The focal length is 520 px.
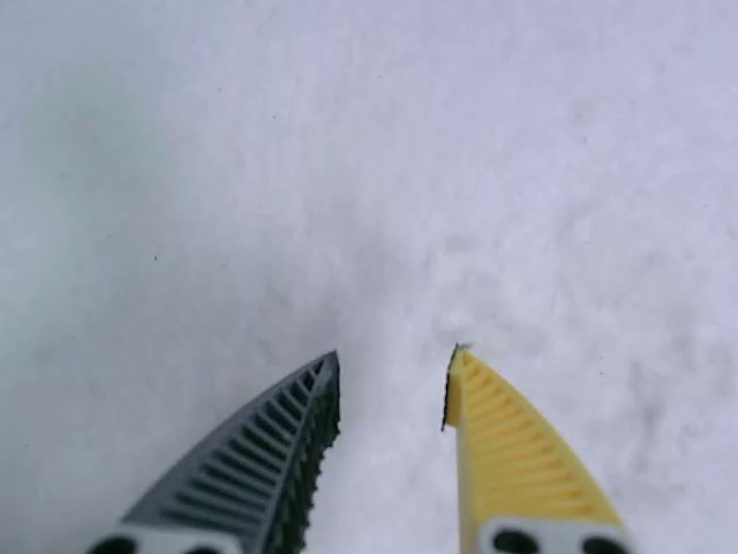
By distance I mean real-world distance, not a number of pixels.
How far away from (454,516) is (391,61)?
0.461ft

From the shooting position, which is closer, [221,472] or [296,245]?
[221,472]

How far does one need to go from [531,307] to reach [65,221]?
0.151m

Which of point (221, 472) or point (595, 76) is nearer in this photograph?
point (221, 472)

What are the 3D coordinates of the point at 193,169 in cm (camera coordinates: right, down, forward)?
(-5.3, -3.3, 17.1)

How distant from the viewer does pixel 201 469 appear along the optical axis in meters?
0.091

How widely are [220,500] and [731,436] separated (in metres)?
0.142

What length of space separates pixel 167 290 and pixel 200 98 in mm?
65

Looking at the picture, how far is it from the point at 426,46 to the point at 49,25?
0.438ft

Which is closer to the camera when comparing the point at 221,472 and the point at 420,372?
the point at 221,472

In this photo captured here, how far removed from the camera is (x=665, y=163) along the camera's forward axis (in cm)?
15.6

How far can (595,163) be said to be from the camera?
0.157m

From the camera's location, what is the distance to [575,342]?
0.153m

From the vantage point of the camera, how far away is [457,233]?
0.158m

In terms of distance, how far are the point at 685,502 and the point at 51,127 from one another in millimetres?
232

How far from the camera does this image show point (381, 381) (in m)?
0.153

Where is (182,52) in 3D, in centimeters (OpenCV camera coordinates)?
(-6.0, -7.5, 18.2)

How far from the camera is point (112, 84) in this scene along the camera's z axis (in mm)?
183

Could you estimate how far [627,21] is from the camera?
16.3cm

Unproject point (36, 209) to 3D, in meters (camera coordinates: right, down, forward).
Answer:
(-0.106, -0.020, 0.174)

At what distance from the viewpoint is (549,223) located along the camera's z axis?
0.511 ft
